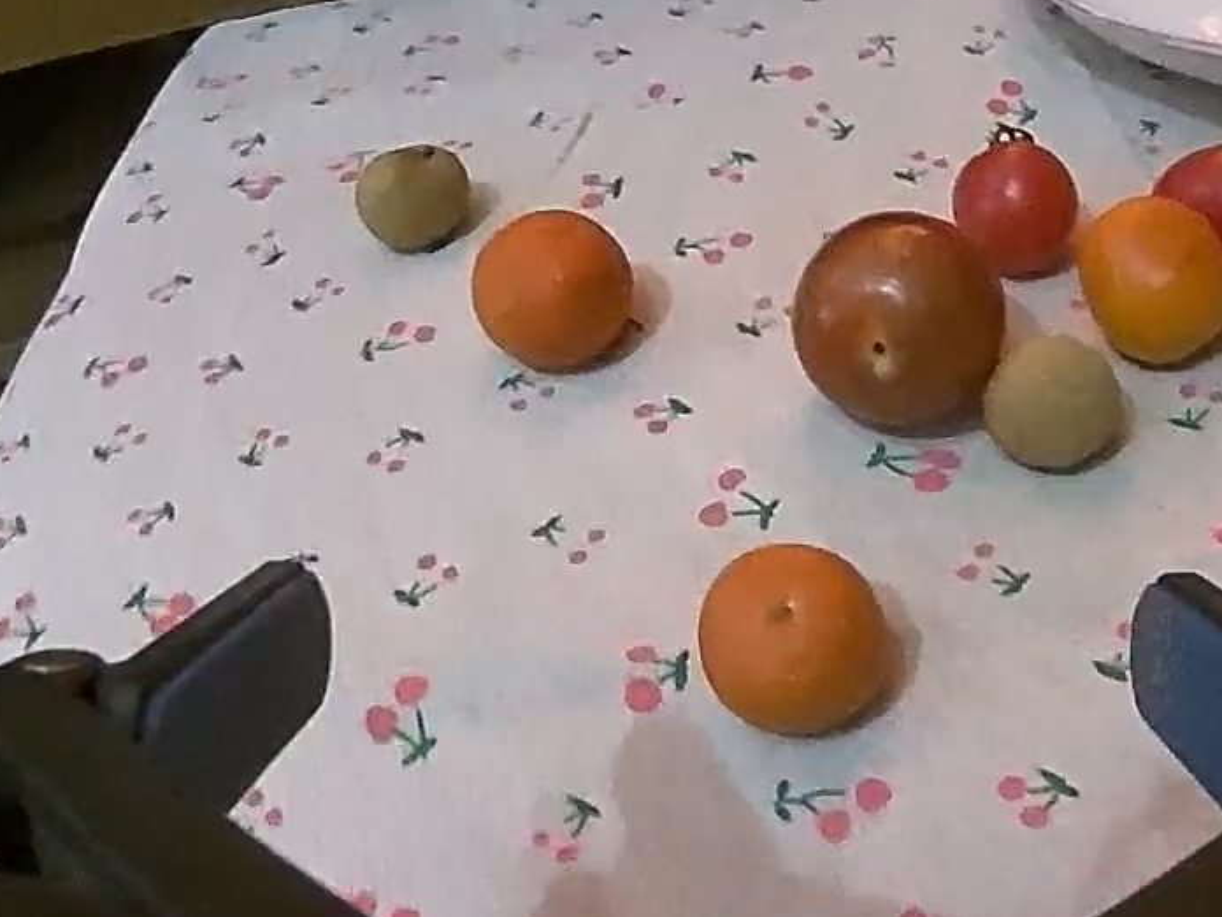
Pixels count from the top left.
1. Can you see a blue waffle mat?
no
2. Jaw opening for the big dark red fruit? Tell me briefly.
Just about 4.1cm.
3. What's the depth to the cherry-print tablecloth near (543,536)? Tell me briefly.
Approximately 25.2cm.
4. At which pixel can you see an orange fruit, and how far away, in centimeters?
(1157,276), 25.0cm
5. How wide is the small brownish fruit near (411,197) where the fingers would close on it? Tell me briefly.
Approximately 3.0cm.
